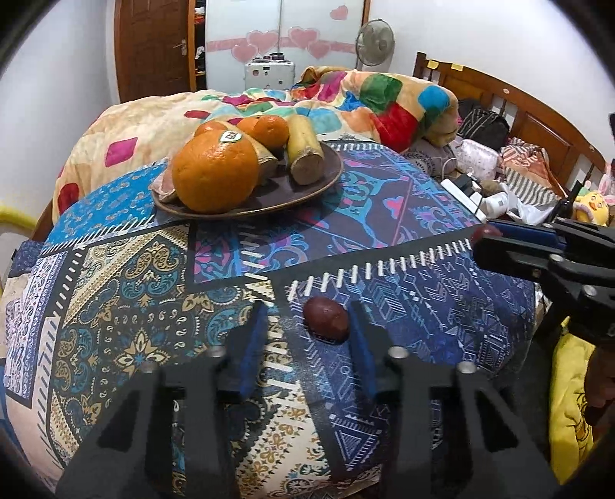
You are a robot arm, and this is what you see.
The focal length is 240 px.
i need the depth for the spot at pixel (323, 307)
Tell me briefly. 4.6 inches or so.
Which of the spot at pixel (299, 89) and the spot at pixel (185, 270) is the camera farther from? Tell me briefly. Probably the spot at pixel (299, 89).
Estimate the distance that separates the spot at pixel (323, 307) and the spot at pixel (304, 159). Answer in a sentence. I'd say 4.9 inches.
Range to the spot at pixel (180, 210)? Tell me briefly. Somewhere near 6.3 inches.
